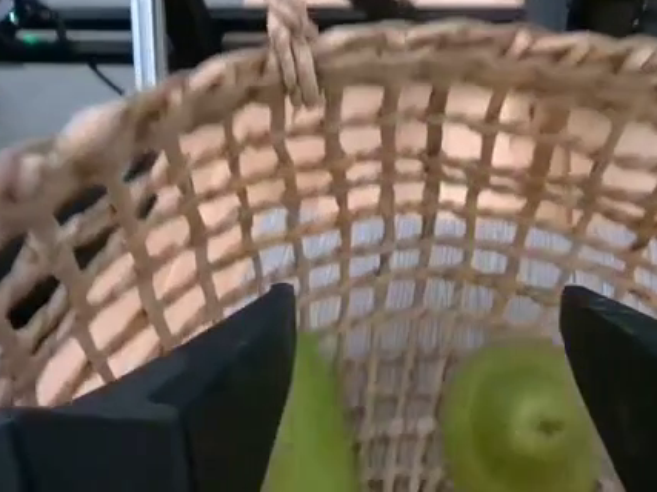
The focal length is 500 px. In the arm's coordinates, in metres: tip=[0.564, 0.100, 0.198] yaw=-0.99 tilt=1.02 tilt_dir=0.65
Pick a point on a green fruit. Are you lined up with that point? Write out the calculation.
Green fruit: at (513, 414)
Spot straight below the gripper: (450, 450)
Gap right in the image ≈ 0.027 m
Gap up in the image ≈ 0.011 m
Image right, in the arm's axes = (cos(yaw), sin(yaw)) = (cos(-0.99), sin(-0.99)) = (0.549, -0.836)
Image up, in the arm's axes = (-sin(yaw), cos(yaw)) = (0.836, 0.549)
Move = gap right * image right + gap up * image up = 0.027 * (0.549, -0.836) + 0.011 * (0.836, 0.549) = (0.024, -0.017) m
Target = tip + move = (0.564, 0.100) + (0.024, -0.017) = (0.588, 0.083) m
Distance to move = sqrt(0.024^2 + (-0.017)^2) = 0.029 m
Lined up (within 0.02 m)? 0.029 >= 0.02, so no
